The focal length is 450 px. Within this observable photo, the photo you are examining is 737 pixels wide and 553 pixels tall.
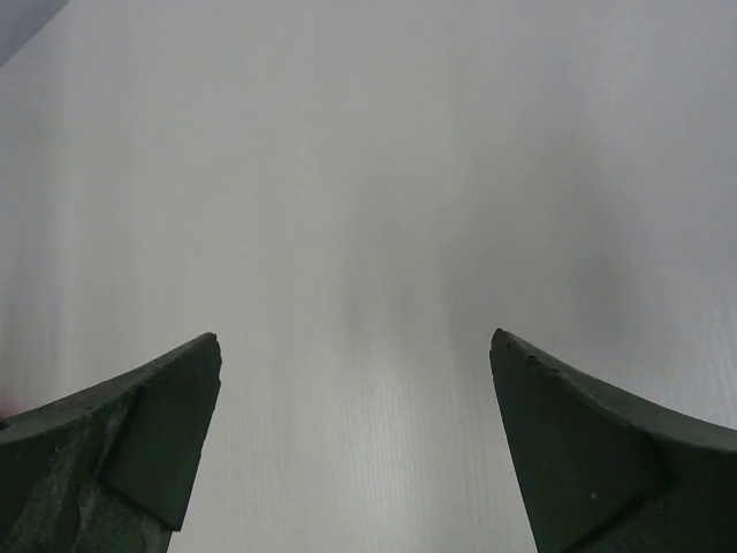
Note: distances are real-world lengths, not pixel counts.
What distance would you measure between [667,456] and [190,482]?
0.112m

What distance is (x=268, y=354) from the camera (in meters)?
0.315

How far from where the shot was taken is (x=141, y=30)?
452 mm

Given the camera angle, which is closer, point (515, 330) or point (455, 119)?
point (515, 330)

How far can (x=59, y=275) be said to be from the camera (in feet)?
1.633

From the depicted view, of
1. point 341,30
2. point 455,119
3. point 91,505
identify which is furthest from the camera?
point 341,30

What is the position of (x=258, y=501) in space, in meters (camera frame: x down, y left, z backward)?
(0.152, 0.076, -0.309)

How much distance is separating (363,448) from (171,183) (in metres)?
0.285

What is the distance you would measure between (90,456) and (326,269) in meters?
0.222

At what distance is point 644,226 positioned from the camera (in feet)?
0.654

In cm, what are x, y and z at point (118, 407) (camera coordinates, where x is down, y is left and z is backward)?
(2.4, 4.8, -8.6)

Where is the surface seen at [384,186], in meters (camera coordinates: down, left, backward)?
(-0.058, -0.010, -0.276)

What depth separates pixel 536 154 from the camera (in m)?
0.228

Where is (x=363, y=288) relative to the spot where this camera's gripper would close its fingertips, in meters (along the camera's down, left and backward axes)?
(-0.015, -0.001, -0.128)

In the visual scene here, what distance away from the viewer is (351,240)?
28.5 centimetres

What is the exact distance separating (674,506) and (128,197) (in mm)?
475

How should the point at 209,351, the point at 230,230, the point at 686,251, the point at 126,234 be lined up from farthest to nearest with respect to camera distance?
the point at 126,234 → the point at 230,230 → the point at 686,251 → the point at 209,351

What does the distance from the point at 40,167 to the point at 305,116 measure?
1.418ft

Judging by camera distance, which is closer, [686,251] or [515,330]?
[686,251]

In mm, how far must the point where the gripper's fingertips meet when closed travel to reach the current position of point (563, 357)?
116

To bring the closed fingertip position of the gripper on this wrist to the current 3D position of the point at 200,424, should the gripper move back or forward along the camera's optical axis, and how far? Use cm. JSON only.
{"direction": "back", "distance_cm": 2.1}

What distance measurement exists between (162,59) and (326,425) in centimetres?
37.4

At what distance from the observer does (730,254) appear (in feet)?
0.596

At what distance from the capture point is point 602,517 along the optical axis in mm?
82

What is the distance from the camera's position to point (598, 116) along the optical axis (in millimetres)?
214

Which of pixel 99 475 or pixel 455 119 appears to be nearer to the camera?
pixel 99 475

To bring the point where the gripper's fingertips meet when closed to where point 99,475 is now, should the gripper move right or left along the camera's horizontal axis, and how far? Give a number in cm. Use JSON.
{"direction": "left", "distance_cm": 4.4}
